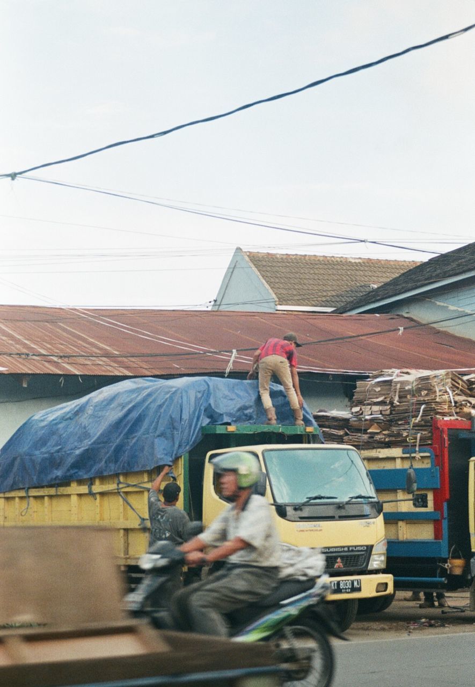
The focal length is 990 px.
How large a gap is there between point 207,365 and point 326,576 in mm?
15940

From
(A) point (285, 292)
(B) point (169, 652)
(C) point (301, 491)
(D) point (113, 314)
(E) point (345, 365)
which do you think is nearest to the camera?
(B) point (169, 652)

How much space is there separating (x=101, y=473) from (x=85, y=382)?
31.3 feet

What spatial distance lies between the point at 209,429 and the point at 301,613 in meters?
5.97

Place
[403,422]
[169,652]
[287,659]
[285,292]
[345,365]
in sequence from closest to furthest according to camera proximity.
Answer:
1. [169,652]
2. [287,659]
3. [403,422]
4. [345,365]
5. [285,292]

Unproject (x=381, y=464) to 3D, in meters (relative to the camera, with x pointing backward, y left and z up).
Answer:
(-13.66, -1.99, -1.67)

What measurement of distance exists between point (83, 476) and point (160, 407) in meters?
1.87

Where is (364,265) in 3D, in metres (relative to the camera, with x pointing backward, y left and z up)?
(-42.47, -5.44, 3.35)

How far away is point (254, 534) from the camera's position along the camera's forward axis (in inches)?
265

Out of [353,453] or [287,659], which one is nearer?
[287,659]

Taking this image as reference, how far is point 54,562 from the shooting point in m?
4.88

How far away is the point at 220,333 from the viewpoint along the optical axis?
27047mm

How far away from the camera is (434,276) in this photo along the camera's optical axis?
29469mm

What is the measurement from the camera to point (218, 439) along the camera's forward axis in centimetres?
1377

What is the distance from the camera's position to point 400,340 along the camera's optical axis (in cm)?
2817

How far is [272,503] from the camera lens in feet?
37.3

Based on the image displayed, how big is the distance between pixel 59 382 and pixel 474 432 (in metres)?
12.2

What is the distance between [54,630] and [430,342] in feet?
81.4

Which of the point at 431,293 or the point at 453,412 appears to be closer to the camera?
the point at 453,412

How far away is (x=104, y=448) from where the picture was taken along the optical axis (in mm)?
13852

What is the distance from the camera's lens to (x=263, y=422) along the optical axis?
1366cm

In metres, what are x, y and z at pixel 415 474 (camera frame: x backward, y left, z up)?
(-12.65, -2.28, -1.68)

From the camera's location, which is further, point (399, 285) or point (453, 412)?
point (399, 285)
